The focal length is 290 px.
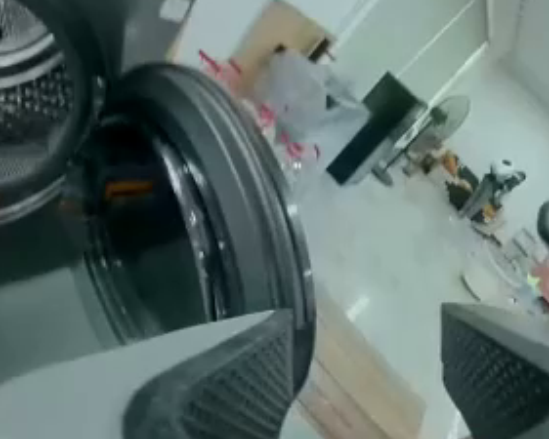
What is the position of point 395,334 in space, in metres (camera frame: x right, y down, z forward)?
(0.717, 0.750, 1.718)

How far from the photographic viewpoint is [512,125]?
4036 mm

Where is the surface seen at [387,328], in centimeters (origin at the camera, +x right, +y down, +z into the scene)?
(66.5, 70.3, 171.9)

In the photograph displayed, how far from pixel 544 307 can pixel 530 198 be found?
2.05 m

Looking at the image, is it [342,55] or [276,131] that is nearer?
[276,131]

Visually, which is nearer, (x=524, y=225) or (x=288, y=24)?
(x=288, y=24)

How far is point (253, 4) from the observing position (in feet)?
3.95

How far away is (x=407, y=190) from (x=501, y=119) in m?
2.73

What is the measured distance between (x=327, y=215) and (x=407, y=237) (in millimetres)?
1103

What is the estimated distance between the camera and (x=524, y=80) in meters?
3.70

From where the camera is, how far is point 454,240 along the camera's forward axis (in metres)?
3.52

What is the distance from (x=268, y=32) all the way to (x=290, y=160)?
73.2cm

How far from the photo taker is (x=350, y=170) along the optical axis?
98.86 inches

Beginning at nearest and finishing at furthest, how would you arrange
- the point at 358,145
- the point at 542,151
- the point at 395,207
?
the point at 358,145 → the point at 395,207 → the point at 542,151

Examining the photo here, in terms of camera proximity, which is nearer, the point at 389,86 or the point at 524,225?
the point at 389,86

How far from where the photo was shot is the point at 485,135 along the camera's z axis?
4.40 metres

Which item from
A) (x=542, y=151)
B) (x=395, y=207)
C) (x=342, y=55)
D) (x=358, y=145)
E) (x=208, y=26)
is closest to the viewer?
(x=208, y=26)

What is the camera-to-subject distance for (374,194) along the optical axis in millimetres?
3005

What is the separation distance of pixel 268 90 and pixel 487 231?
194.21 inches

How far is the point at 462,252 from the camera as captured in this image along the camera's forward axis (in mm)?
3371

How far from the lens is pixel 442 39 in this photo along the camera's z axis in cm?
267.3

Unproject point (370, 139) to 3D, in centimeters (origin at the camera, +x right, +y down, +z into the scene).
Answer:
(79.4, -67.7, 233.6)

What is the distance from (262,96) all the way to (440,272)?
2.40 meters
